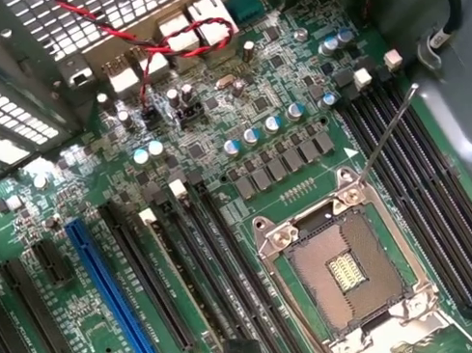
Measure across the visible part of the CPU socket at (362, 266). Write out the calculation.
Real size: about 7.8 cm
Endpoints: (290, 310), (407, 240)
Apparent size = sqrt((407 - 290)^2 + (310 - 240)^2) = 136 px
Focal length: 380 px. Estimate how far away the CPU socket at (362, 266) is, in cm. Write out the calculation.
Distance from the camera = focal length * real size / apparent size = 380 * 7.8 / 136 = 21.8 cm
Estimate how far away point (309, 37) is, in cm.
22.2
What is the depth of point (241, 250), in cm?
21.3
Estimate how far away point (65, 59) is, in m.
0.179
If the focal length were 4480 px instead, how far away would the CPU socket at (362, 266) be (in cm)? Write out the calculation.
Distance from the camera = focal length * real size / apparent size = 4480 * 7.8 / 136 = 256.9 cm
